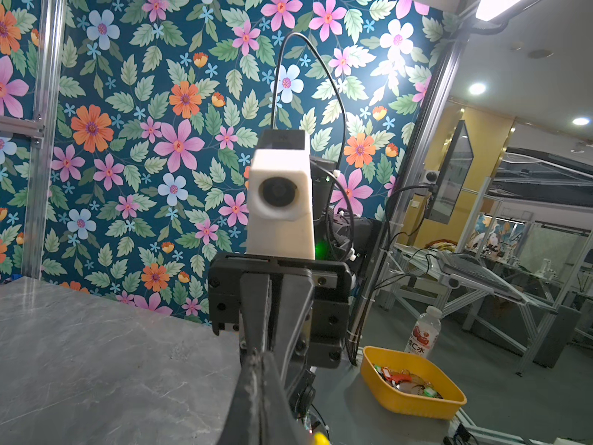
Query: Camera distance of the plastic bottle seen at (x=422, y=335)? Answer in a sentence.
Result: In this image, the depth of the plastic bottle seen at (x=422, y=335) is roughly 85.9 cm.
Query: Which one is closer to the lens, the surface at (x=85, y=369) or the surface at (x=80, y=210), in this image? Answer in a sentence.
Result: Between the surface at (x=85, y=369) and the surface at (x=80, y=210), the lens is nearest to the surface at (x=85, y=369).
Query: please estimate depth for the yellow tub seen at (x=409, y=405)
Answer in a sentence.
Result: The yellow tub seen at (x=409, y=405) appears at a camera distance of 64.4 cm.
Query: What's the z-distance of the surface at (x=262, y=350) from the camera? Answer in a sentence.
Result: From the lens, the surface at (x=262, y=350) is about 12.6 cm away.
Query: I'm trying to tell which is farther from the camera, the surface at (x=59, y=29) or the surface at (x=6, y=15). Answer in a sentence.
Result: Of the pair the surface at (x=59, y=29) and the surface at (x=6, y=15), the one farther out is the surface at (x=59, y=29).
